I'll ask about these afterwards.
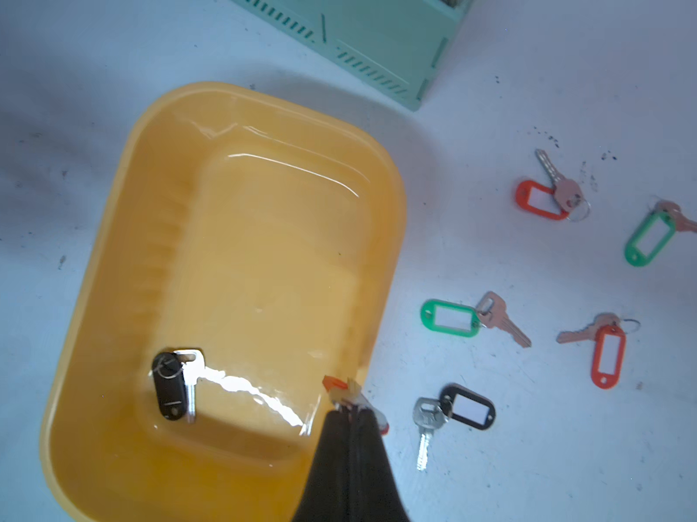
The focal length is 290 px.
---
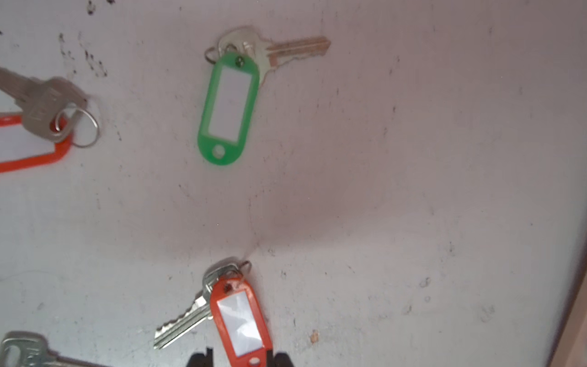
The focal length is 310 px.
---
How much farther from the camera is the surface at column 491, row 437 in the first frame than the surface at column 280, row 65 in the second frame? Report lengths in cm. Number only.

8

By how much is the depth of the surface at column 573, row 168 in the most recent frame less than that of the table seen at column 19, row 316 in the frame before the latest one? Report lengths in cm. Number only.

4

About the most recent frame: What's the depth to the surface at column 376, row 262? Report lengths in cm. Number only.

16

